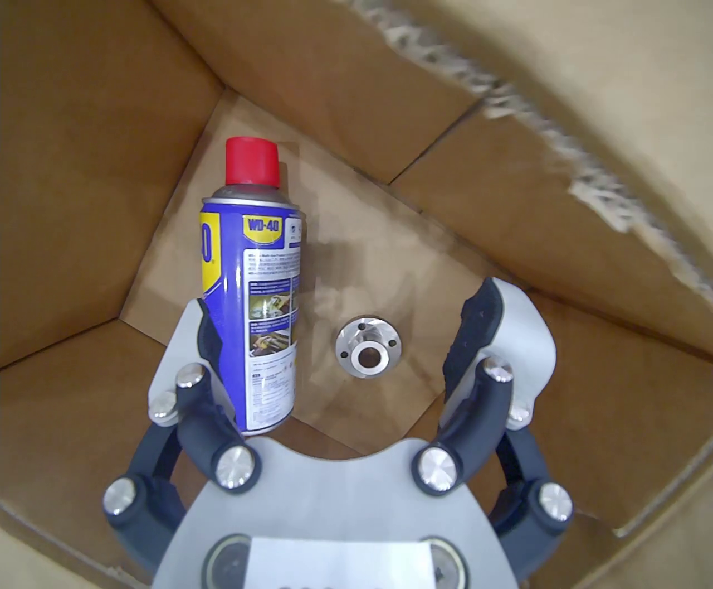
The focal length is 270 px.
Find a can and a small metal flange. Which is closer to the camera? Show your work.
Can: at (251, 230), depth ≈ 14.8 cm
Small metal flange: at (367, 348), depth ≈ 21.6 cm
Depths: 14.8 < 21.6
Closer: can
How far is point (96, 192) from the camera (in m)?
0.14
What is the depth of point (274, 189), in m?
0.16
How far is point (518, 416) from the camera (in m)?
0.07
